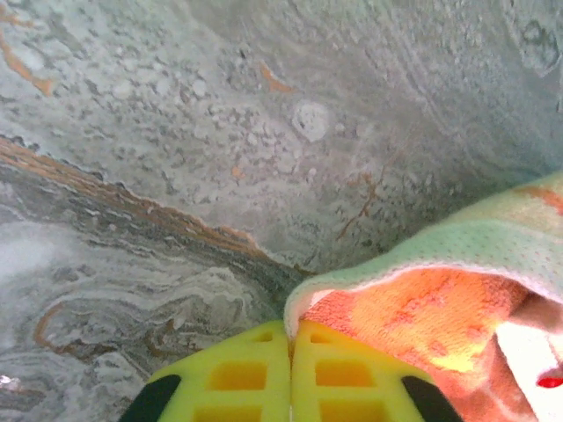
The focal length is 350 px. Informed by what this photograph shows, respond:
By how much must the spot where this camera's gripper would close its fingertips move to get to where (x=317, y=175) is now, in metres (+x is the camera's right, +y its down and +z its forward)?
(0.007, -0.045, 0.000)

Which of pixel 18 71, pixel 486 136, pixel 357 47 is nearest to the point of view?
pixel 18 71

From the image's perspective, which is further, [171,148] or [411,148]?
[411,148]

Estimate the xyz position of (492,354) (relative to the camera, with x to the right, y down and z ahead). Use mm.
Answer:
(70, 49, 116)

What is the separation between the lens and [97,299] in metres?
0.076

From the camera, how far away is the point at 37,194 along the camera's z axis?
0.069 m

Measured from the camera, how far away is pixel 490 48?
0.111m

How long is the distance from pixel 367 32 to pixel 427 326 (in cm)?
8.6

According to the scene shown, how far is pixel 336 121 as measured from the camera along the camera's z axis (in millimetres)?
93

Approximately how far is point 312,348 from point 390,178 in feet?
0.181

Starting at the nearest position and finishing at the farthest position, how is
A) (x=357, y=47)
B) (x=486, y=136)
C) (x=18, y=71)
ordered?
(x=18, y=71) < (x=357, y=47) < (x=486, y=136)

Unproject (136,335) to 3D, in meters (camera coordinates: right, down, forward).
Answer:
(-0.035, 0.029, 0.081)

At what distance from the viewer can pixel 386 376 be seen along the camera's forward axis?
63 mm

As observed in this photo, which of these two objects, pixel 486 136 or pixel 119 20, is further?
pixel 486 136

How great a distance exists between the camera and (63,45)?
0.067 meters

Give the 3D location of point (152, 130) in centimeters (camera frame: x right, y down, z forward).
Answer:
(-2.9, -1.8, 7.6)

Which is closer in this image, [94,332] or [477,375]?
[94,332]

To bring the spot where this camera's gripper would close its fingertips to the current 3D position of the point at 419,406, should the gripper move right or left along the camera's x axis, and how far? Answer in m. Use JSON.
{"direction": "right", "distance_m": 0.020}

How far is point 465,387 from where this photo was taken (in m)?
0.118

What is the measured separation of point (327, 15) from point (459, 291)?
8.4 centimetres

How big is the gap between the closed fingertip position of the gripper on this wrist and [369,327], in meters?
0.023

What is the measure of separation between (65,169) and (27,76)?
0.018 m

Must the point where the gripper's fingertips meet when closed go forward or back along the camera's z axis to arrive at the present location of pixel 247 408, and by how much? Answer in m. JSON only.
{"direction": "back", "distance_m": 0.034}

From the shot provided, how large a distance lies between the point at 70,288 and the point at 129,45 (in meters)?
0.054

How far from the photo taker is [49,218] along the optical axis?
0.232 feet

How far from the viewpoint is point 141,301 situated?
80mm
